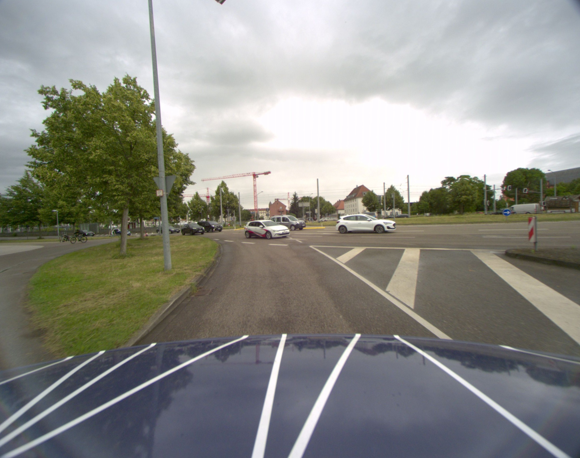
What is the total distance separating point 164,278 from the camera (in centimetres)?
639

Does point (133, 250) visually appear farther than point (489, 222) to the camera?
No

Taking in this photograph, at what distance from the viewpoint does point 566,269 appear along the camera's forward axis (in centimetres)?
514

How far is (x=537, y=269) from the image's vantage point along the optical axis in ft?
18.5

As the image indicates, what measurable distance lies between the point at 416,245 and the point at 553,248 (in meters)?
4.26

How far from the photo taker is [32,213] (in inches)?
1577

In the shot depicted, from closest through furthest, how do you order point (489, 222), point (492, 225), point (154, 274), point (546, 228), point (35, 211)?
point (154, 274)
point (546, 228)
point (492, 225)
point (489, 222)
point (35, 211)

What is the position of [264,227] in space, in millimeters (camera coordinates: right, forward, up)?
(-2006, 16722, 110)

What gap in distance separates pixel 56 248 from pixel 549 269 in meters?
30.8

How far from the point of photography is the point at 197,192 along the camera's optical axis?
73221 millimetres

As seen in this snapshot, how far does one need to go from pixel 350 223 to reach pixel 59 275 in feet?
52.1

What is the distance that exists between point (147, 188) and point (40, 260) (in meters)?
8.10

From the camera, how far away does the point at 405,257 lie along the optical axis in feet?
26.1

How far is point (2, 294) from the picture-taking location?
5.72m

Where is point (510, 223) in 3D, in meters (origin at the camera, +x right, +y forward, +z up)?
(18.46, 18.73, 0.49)

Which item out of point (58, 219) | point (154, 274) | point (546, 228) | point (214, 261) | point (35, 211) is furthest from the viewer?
point (35, 211)

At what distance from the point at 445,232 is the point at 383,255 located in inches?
379

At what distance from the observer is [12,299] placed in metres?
5.31

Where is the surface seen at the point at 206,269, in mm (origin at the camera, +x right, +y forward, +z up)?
(-2802, 7275, -1347)

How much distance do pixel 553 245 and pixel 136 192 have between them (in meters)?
18.4

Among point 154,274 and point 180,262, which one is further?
point 180,262

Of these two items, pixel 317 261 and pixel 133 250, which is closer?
pixel 317 261

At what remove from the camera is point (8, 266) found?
1018 cm
